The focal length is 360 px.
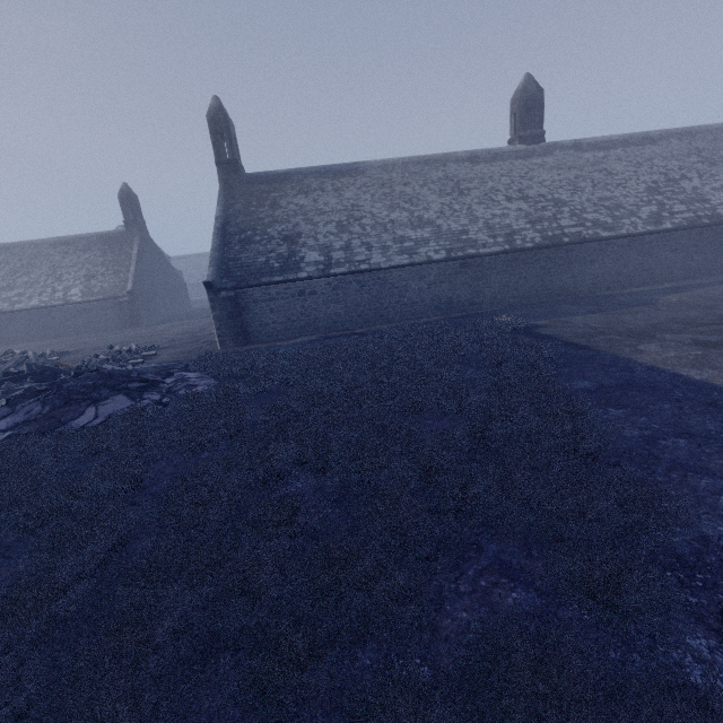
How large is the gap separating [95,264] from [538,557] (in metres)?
41.2

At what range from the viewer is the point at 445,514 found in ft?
14.9

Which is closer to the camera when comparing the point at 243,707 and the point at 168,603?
the point at 243,707

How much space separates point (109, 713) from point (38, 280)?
4142cm

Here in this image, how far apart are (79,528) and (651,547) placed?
6876mm

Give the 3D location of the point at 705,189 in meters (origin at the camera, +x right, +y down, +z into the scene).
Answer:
(19.67, -9.85, 20.67)

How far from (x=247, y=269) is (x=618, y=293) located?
19038 millimetres

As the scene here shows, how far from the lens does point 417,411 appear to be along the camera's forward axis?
768 cm

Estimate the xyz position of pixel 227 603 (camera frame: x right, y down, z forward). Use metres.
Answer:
(-1.30, 2.35, 3.51)

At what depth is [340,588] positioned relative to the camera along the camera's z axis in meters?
3.64

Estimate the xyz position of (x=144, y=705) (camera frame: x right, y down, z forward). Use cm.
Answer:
(-173, 273, 287)

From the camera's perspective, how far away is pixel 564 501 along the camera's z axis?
4.21 metres

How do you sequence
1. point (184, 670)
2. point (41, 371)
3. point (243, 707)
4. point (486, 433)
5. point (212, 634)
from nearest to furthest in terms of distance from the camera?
point (243, 707)
point (184, 670)
point (212, 634)
point (486, 433)
point (41, 371)

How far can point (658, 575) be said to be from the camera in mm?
3408

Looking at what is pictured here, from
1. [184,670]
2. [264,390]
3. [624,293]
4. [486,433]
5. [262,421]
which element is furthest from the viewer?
[624,293]

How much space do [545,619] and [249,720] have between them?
103 inches

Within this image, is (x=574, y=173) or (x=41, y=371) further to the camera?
(x=574, y=173)

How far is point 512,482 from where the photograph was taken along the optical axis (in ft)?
15.1

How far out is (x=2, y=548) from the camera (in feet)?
16.4

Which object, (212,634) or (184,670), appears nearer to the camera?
(184,670)

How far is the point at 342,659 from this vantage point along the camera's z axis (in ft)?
9.80

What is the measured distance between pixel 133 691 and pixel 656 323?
15.7m

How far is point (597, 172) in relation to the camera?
22.0 meters
